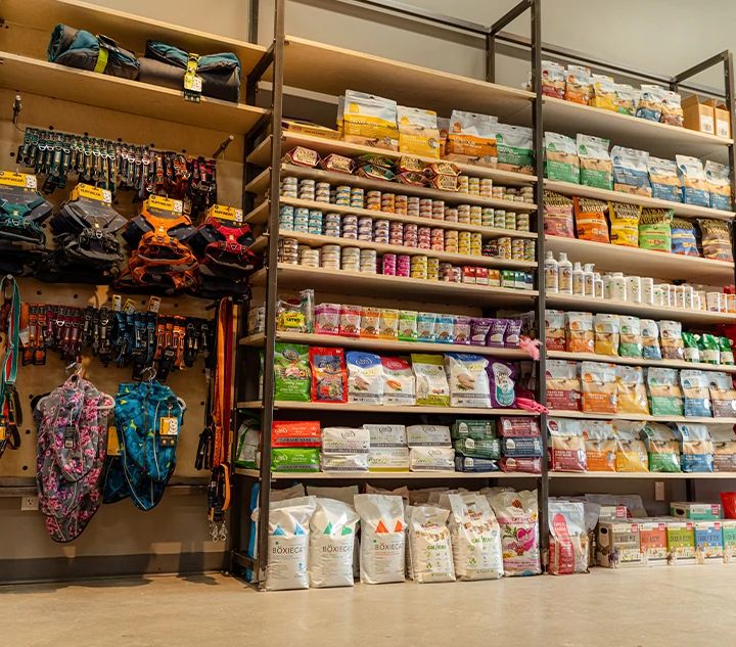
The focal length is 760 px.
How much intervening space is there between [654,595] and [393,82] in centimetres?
337

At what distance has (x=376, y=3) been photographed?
5340mm

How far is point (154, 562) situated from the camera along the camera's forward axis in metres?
4.30

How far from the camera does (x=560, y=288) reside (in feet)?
16.9

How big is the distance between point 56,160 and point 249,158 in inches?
45.4

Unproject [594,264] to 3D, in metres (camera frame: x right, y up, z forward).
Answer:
(1.72, 0.45, 5.79)

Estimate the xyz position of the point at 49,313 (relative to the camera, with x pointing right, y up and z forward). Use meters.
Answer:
(-1.67, 0.05, 4.01)

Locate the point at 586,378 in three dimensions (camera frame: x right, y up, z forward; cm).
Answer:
(146, -37, 509)

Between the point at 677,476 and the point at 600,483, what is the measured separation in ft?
1.91

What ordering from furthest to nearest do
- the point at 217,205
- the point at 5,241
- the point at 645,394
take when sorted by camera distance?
1. the point at 645,394
2. the point at 217,205
3. the point at 5,241

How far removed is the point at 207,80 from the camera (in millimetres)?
4254

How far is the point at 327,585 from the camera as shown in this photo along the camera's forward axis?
4.02 m

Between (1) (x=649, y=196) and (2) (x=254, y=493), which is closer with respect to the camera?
(2) (x=254, y=493)

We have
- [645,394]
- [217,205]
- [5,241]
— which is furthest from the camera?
[645,394]

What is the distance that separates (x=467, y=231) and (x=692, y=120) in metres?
2.35

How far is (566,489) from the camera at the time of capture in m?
5.46

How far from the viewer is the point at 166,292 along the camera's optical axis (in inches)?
169

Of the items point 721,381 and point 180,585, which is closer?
point 180,585

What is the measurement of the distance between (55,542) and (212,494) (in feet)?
2.76

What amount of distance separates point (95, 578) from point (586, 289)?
11.6 ft

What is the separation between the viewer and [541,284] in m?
4.94

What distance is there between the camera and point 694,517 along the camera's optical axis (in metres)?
5.43

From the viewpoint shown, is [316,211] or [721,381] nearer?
[316,211]
